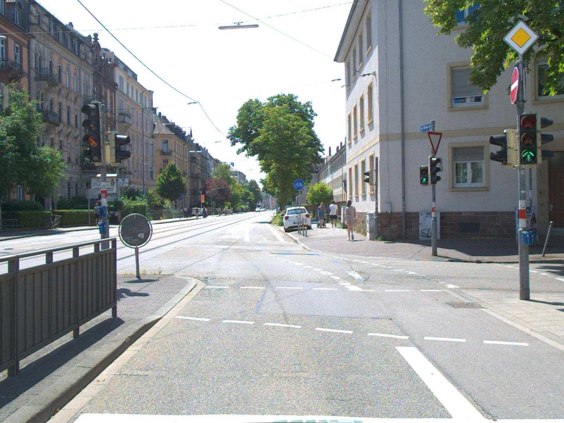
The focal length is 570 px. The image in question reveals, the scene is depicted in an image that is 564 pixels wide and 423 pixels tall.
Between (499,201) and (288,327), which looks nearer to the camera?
(288,327)

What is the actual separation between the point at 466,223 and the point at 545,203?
2.92 meters

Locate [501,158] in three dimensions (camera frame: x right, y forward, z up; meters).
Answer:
(3.76, 9.74, 0.87)

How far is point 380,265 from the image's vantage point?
599 inches

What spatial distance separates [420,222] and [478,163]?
10.5 feet

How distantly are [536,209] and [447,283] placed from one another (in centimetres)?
884

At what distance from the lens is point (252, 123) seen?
199 feet

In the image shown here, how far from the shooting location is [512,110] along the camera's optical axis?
2134 centimetres

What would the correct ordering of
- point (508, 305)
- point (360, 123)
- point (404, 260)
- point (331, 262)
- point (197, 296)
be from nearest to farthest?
point (508, 305), point (197, 296), point (331, 262), point (404, 260), point (360, 123)

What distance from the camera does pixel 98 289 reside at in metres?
6.82

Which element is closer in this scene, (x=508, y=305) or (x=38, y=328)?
(x=38, y=328)

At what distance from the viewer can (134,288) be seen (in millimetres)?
10564

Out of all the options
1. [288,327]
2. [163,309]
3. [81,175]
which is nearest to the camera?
[288,327]

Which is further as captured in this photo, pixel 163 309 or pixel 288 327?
pixel 163 309

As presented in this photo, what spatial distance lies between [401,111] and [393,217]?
161 inches

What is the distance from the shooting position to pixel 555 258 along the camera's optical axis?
15.8 m

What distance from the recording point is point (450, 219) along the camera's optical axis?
2227cm

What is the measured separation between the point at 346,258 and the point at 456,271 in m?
4.96

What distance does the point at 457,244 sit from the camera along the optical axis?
20.3 m

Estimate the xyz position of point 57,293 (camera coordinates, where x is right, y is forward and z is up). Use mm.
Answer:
(-2206, 5628, -770)

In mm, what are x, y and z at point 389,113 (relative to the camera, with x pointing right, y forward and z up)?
(4365, 23054, 3801)

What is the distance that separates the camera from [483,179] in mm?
21913

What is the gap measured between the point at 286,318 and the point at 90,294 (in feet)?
9.18
